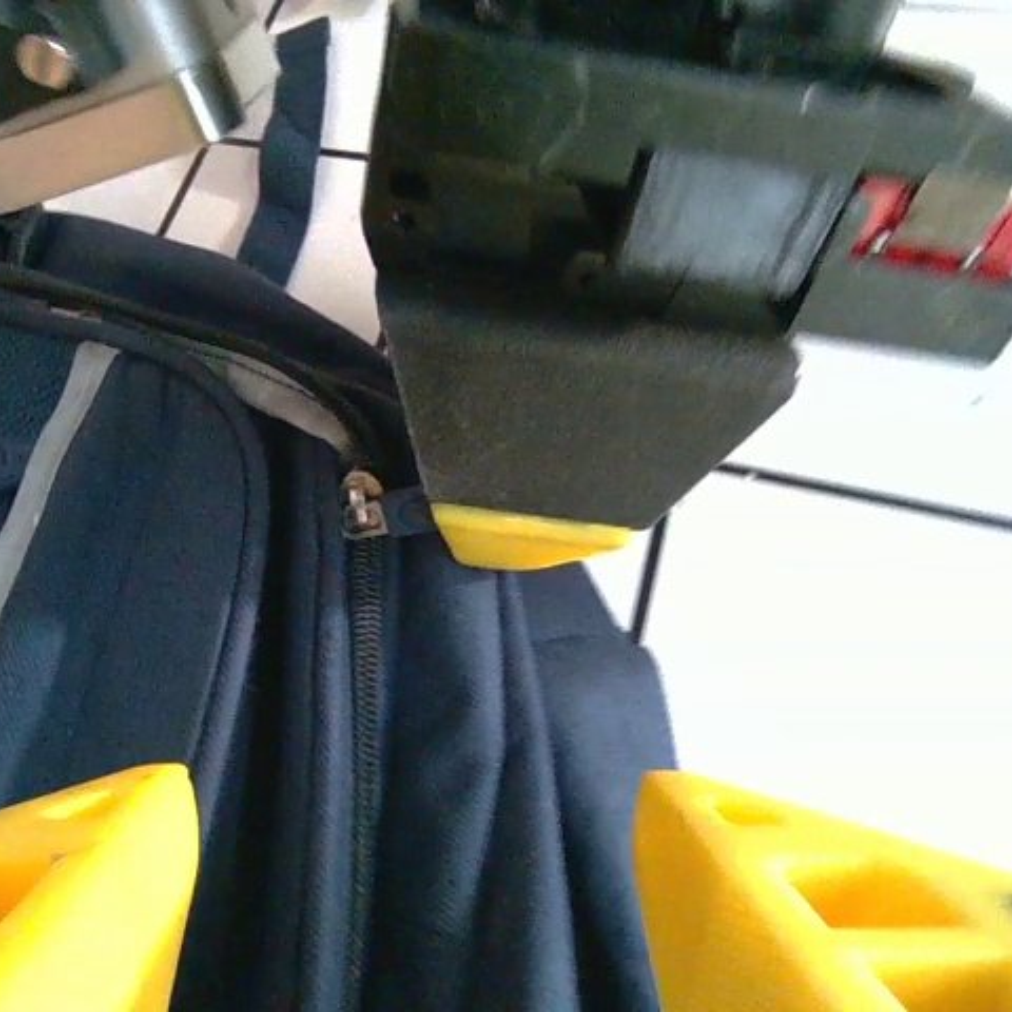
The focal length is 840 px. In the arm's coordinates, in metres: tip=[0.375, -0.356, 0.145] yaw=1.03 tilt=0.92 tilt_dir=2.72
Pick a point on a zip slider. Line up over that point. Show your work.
Zip slider: at (359, 509)
Where the gripper would land: (462, 848)
Offset right in the image ≈ -0.017 m
Offset up in the image ≈ 0.062 m
Image right, in the arm's axes = (cos(yaw), sin(yaw)) = (cos(1.03), sin(1.03)) = (0.515, 0.857)
Image up, in the arm's axes = (-sin(yaw), cos(yaw)) = (-0.857, 0.515)
Move = offset right · image right + offset up · image up = -0.017 · (0.515, 0.857) + 0.062 · (-0.857, 0.515) = (-0.062, 0.017) m
New position = tip + move = (0.375, -0.356) + (-0.062, 0.017) = (0.313, -0.339) m
Length of the move = √((-0.062)² + 0.017²) = 0.064 m
Lined up already (within 0.02 m)? 0.064 ≥ 0.02, so no
